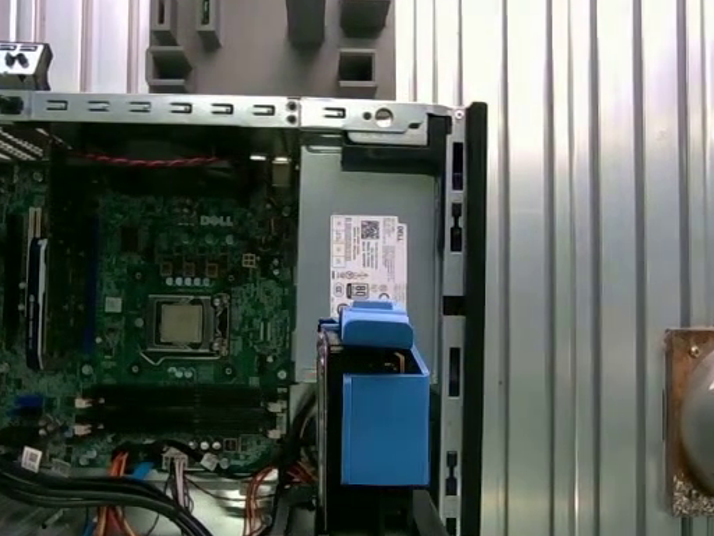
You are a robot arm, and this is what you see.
Tell me the distance from the viewpoint to the power-supply box @ <370, 263>.
Answer: about 0.309 meters
Find the depth of the disk @ <384, 416>.
Answer: about 0.121 meters
Guess how far the surface at <637, 237> is from the lens.
Answer: about 0.488 meters
Compared with the surface at <11, 147>, is the surface at <467, 84> farther from the camera? Answer yes or no.
Answer: yes
Tell me the distance between the camera and the surface at <696, 429>.
Answer: about 0.451 meters
What's the distance to the surface at <116, 324> from the camera position?
Answer: about 0.431 meters
